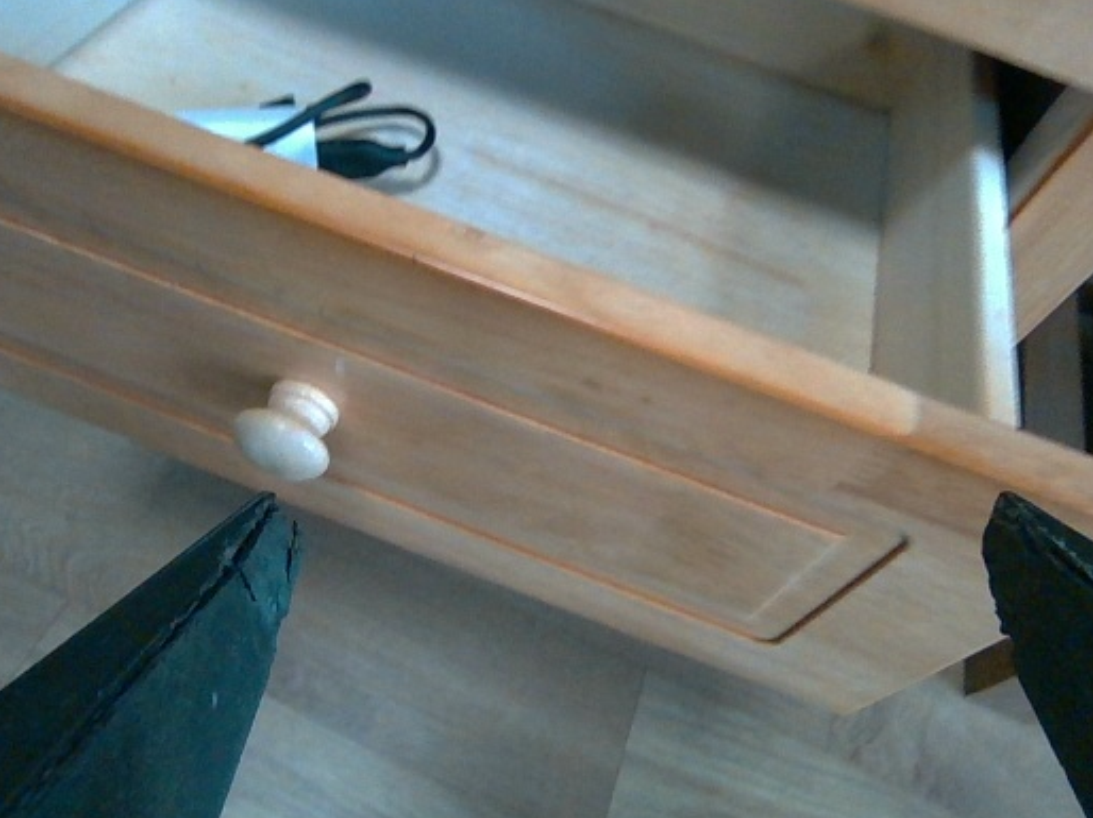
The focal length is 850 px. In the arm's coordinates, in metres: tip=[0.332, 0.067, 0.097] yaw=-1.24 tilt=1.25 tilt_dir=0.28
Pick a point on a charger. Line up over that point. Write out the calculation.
Charger: pixel (262, 128)
Spot straight below the gripper: (477, 801)
Offset right in the image ≈ -0.093 m
Offset up in the image ≈ 0.199 m
Image right, in the arm's axes = (cos(yaw), sin(yaw)) = (cos(-1.24), sin(-1.24)) = (0.325, -0.946)
Image up, in the arm's axes = (-sin(yaw), cos(yaw)) = (0.946, 0.325)
Move = offset right × image right + offset up × image up = -0.093 × (0.325, -0.946) + 0.199 × (0.946, 0.325) = (0.158, 0.153) m
Goal = tip + move = (0.332, 0.067) + (0.158, 0.153) = (0.490, 0.220) m
Length of the move = √(0.158² + 0.153²) = 0.220 m
Lined up before moving (within 0.02 m)? 0.220 ≥ 0.02, so no
